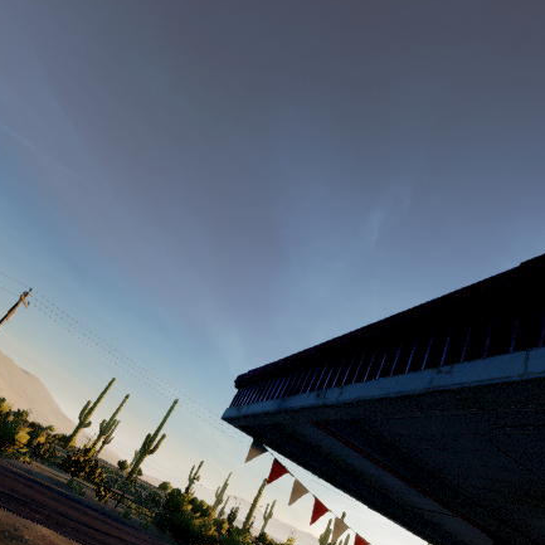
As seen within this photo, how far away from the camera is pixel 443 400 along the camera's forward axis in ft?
8.51

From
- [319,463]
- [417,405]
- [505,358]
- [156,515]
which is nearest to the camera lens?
[505,358]

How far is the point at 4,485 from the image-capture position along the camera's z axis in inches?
562

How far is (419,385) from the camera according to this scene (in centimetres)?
272

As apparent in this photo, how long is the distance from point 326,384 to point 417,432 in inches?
42.8

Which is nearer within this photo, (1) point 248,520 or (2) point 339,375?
(2) point 339,375

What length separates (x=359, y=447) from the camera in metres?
4.70

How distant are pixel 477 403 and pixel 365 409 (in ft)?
3.67

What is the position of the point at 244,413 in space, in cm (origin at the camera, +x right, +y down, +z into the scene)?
(-38, 210, 572)

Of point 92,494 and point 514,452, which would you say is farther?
point 92,494

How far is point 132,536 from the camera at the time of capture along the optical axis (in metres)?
16.7

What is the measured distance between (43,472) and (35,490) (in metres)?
6.04

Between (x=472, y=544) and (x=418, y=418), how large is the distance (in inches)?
219

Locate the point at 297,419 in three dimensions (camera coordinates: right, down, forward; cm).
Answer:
(31, 176, 457)

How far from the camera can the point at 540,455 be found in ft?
10.5

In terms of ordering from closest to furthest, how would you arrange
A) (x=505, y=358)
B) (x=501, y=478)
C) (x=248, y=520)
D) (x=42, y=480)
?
(x=505, y=358) < (x=501, y=478) < (x=42, y=480) < (x=248, y=520)

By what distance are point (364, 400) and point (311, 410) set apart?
100 centimetres

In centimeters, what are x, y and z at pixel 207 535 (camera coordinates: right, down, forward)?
(-377, 1560, 2271)

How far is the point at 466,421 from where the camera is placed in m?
3.34

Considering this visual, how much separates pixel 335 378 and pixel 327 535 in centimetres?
5704

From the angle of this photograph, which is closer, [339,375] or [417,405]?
[417,405]

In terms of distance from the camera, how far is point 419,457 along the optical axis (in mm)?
4622

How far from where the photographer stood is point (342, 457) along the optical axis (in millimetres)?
6291
